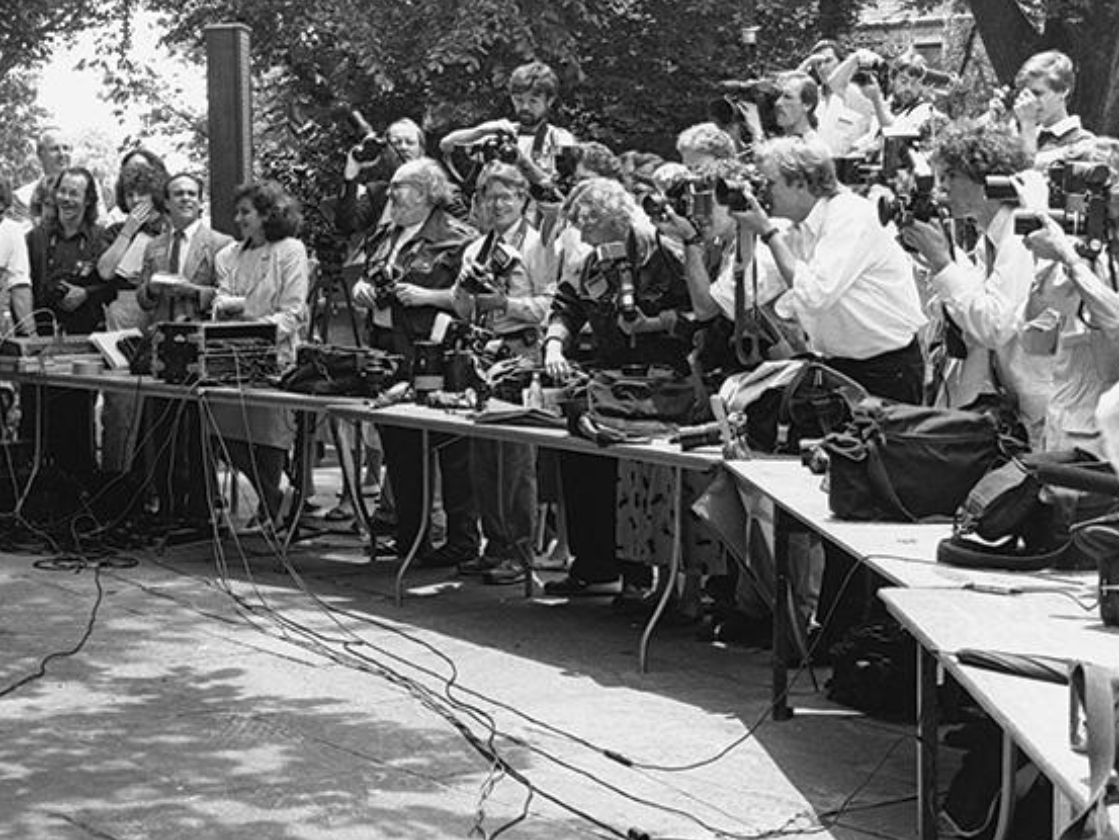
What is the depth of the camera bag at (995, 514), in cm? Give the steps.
Endpoints: (937, 546), (1071, 546)
Actual span ≈ 33.7 cm
Span in pixels = 1071 - 937 = 134 px
Focal length ≈ 2200 px
Distance = focal length × actual span / span in pixels = 2200 × 33.7 / 134 = 553.3 cm
